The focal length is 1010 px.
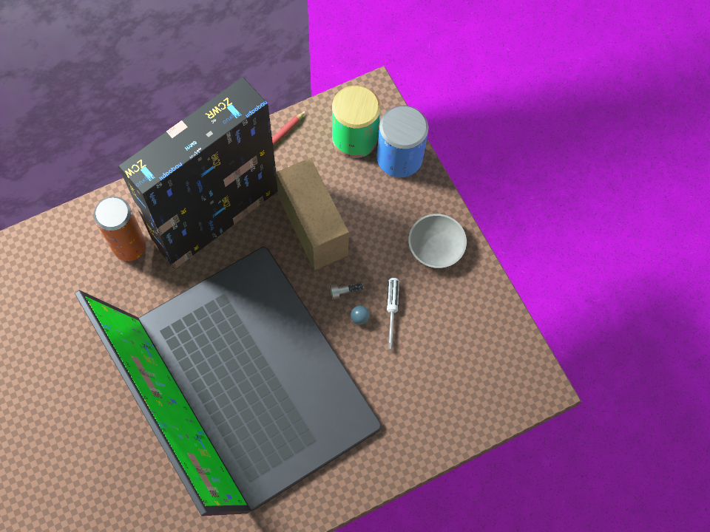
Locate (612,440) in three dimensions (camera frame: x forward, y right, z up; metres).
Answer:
(2.324, 0.596, -0.402)

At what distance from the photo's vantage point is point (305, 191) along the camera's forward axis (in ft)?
4.885

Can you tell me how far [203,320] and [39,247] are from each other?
28.7 cm

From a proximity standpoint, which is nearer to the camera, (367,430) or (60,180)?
(367,430)

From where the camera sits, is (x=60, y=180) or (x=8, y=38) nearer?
(x=8, y=38)

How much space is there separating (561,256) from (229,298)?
118.8cm

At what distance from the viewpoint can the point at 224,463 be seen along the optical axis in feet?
4.705

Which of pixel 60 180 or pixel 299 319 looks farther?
pixel 60 180

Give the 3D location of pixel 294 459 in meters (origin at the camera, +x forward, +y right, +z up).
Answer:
(1.438, -0.086, -0.278)

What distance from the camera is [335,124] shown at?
5.067 feet

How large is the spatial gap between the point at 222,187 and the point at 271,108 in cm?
92.8

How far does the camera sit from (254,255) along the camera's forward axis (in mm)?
1544

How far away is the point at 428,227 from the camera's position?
157.1 cm

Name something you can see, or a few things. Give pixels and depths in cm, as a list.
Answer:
- screwdriver [392, 304]: 151.6 cm

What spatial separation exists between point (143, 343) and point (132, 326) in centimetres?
3.1

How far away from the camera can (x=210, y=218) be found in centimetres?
149.0

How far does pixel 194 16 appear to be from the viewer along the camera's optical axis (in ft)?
6.165

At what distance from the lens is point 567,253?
248.1 cm
